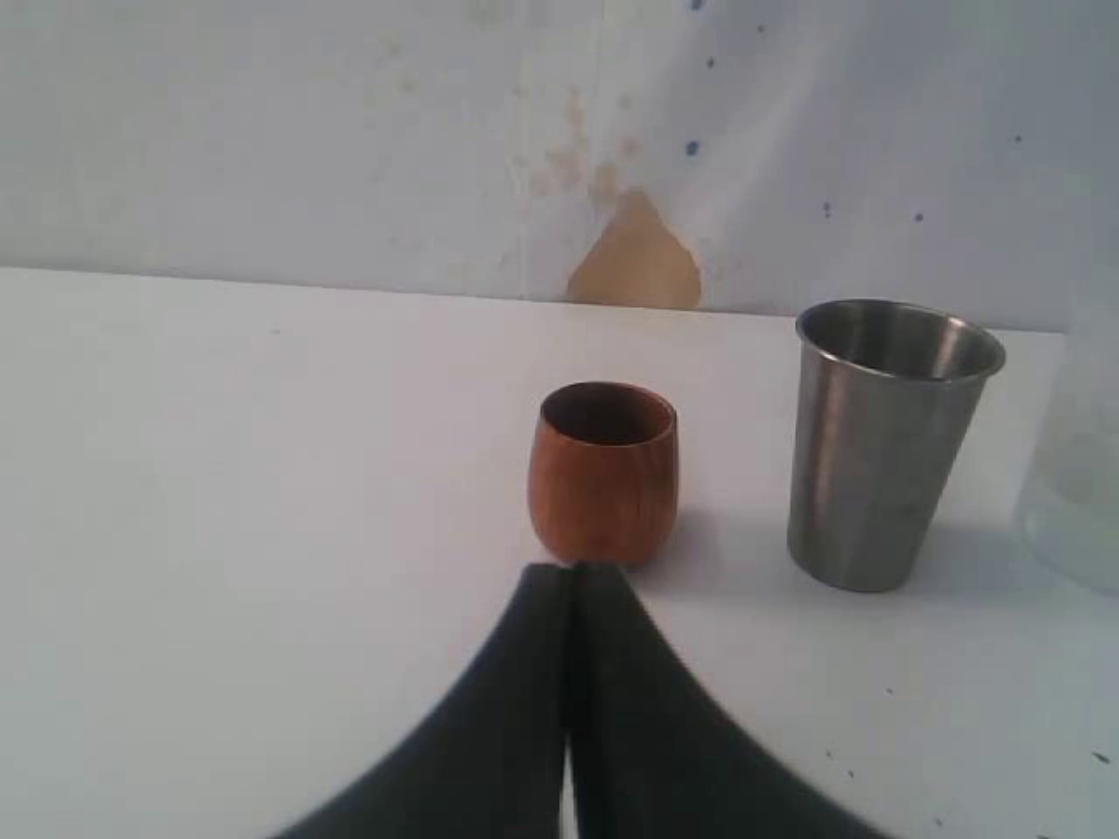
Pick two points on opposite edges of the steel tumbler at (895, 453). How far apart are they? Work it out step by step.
Real size ≈ 13.4 cm
Edges: (889, 591), (902, 303)
Size in the image = √((902 − 889)² + (591 − 303)²) = 288 px
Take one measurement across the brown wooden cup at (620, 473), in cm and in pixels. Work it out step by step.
Real size ≈ 6.8 cm
Edges: (530, 470), (677, 476)
Size in the image = √((677 − 530)² + (476 − 470)²) = 147 px
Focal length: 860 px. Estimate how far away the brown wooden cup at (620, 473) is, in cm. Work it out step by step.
Depth = focal length × real size / size in the image = 860 × 6.8 / 147 = 39.8 cm
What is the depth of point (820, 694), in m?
0.346
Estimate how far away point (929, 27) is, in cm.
60.2
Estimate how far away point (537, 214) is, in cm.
68.7
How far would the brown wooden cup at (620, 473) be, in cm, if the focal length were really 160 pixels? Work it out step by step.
Depth = focal length × real size / size in the image = 160 × 6.8 / 147 = 7.4 cm
